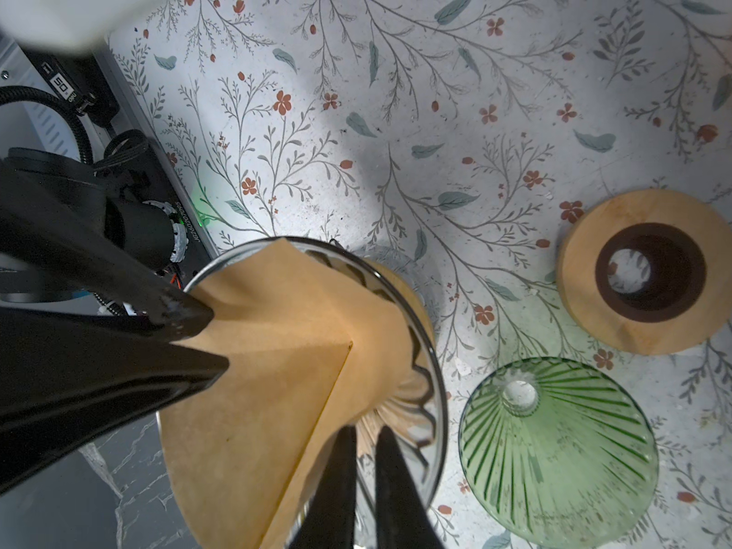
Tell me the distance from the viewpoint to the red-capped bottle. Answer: No red-capped bottle in view.
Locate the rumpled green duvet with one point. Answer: Not visible.
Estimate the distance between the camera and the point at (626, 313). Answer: 201 mm.
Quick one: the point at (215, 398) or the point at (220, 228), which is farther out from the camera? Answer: The point at (220, 228).
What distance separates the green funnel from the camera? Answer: 227 mm.
